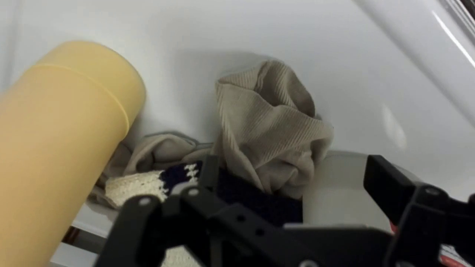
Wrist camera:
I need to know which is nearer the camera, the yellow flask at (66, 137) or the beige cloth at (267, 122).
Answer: The yellow flask
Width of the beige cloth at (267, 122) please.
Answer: Approx. 10.7 centimeters
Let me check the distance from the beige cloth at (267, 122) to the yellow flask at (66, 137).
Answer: Approx. 16.6 centimeters
